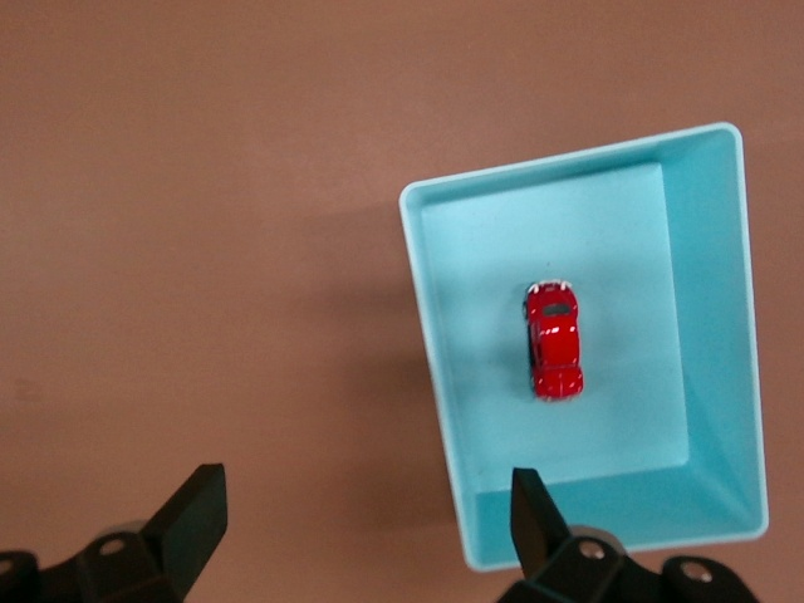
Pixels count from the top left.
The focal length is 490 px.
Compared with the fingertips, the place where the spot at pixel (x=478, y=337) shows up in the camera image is higher.
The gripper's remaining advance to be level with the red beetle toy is 26.0 centimeters.
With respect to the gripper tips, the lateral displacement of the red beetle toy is 14.3 centimeters right.
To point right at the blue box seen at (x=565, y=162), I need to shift 13.1 centimeters right and 14.0 centimeters up.
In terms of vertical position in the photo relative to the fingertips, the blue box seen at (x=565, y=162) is further up.
